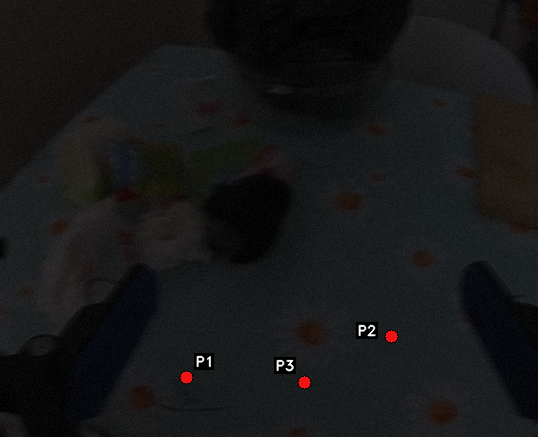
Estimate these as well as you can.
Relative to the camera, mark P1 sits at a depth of 29.0 cm.
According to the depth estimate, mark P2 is 30.1 cm from the camera.
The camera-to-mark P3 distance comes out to 28.4 cm.
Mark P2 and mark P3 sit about 8.4 cm from each other.
